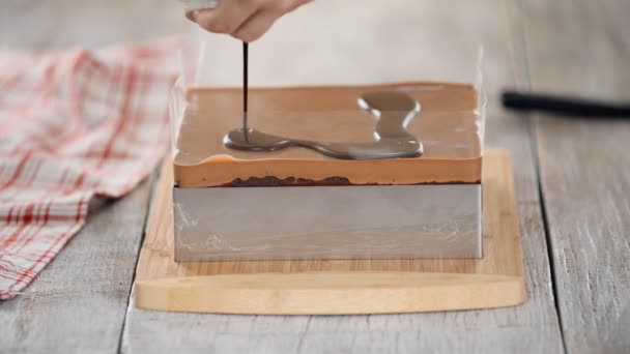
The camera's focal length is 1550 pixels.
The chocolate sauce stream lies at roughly 1.044 meters from the camera.
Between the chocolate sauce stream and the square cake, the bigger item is the square cake.
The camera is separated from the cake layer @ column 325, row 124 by 1.049 meters.
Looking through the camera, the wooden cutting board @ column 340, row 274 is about 0.991 meters away.
